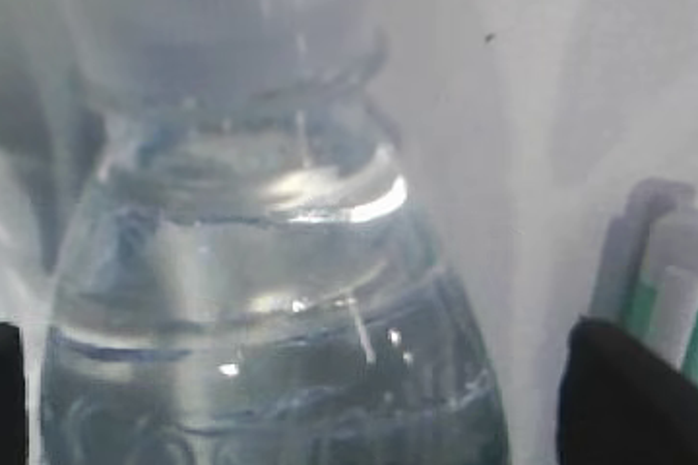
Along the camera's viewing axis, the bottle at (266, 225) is 5 inches out.
